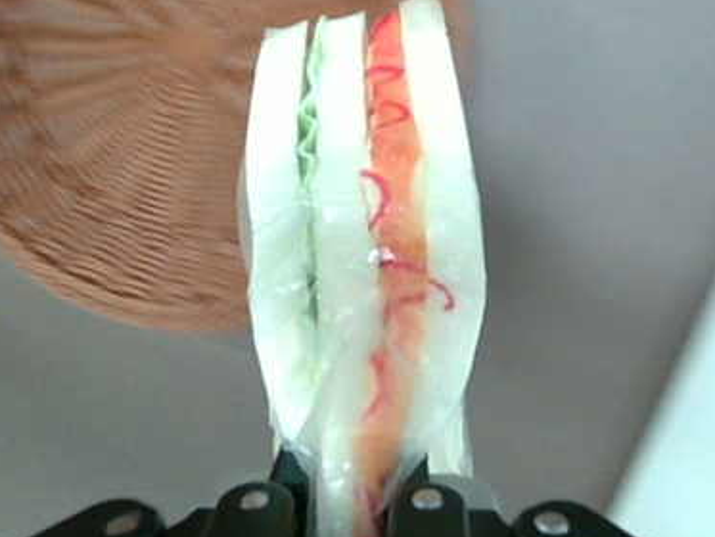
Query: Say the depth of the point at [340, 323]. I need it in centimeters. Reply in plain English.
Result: From where the picture was taken, the point at [340, 323] is about 14.3 centimeters away.
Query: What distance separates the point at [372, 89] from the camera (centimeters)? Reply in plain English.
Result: Measured from the camera, the point at [372, 89] is 16.3 centimeters away.
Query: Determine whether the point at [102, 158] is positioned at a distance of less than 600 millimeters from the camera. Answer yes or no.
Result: Yes.
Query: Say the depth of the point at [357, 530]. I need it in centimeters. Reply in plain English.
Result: The range from the camera to the point at [357, 530] is 13.0 centimeters.
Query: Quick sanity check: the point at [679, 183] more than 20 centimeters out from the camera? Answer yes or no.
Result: Yes.
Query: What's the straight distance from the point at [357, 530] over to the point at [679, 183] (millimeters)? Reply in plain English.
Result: As the crow flies, the point at [357, 530] to the point at [679, 183] is 318 millimeters.
